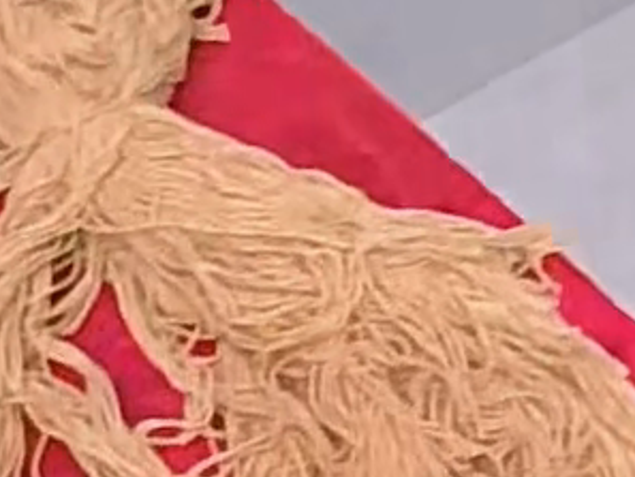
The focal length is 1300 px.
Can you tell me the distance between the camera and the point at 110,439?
1.547 feet

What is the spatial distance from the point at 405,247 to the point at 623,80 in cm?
169.5

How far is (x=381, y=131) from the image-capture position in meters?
0.61

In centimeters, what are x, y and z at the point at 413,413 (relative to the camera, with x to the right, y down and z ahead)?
(3.5, 6.4, 47.4)

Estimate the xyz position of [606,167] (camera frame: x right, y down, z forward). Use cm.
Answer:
(44.9, -10.7, 209.1)

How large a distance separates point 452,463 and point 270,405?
2.72 inches

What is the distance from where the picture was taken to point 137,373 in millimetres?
507

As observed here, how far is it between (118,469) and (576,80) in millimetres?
1774

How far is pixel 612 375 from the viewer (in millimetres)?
502

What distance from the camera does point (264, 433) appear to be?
1.561ft

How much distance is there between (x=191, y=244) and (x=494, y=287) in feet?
0.39

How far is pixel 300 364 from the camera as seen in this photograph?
0.48 metres

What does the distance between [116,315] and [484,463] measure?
157mm

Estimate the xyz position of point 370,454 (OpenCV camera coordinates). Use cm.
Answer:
(1.9, 7.8, 46.8)

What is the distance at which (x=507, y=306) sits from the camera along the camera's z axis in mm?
501

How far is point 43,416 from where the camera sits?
474 millimetres

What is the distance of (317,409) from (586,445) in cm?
10.0

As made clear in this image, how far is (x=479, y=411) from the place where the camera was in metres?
0.47
